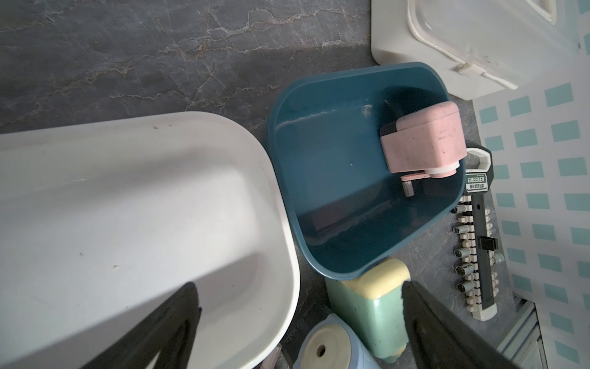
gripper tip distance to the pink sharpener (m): 0.21
